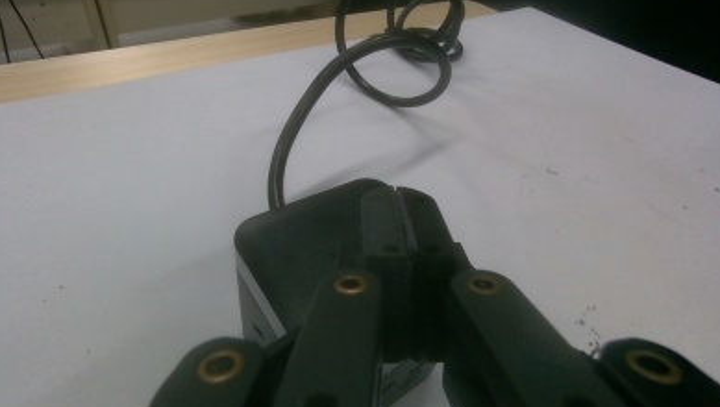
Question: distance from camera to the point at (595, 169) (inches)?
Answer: 11.0 inches

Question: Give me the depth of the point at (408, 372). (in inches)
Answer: 4.4 inches

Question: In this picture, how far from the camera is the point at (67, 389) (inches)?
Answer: 5.3 inches

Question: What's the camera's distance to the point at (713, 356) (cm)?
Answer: 18.4 centimeters

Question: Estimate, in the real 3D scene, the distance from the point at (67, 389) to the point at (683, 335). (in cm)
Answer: 25.7 centimeters

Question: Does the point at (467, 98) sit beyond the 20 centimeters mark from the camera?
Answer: yep

